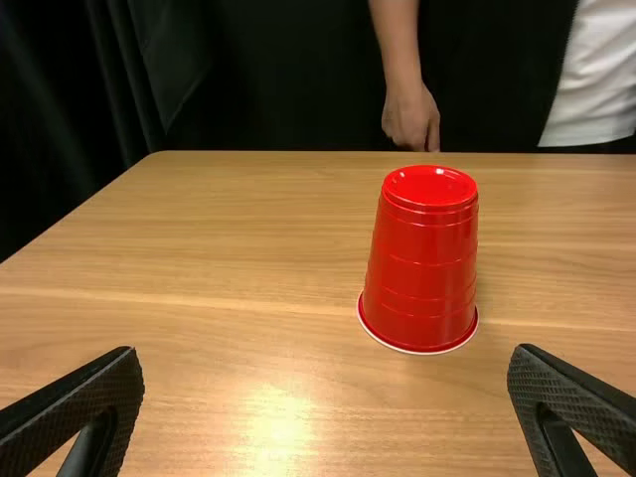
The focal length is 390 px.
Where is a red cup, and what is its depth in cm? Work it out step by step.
Pixel: (415, 303)
Edges: (417, 166), (417, 353)
Span in the image = 353 - 166 = 187 px
True span ≈ 13.3 cm
Distance from the camera = focal length × true span / span in the image = 390 × 13.3 / 187 = 27.7 cm
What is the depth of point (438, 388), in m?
0.255
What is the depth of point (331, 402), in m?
0.250
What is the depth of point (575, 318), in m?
0.299
